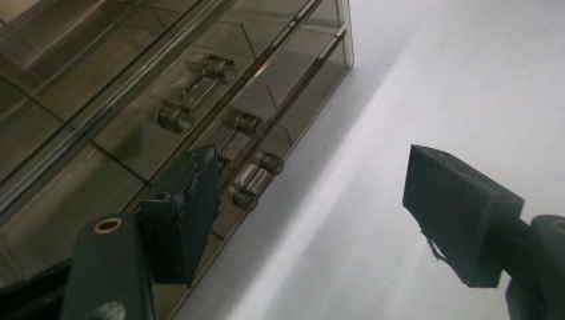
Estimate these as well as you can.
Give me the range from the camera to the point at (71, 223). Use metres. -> 0.081
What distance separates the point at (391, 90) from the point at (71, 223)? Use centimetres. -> 18.6
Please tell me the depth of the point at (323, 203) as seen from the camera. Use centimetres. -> 16.4
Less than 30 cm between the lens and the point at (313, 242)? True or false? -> True
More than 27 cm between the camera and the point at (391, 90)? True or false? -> False
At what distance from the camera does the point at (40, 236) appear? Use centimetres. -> 7.6
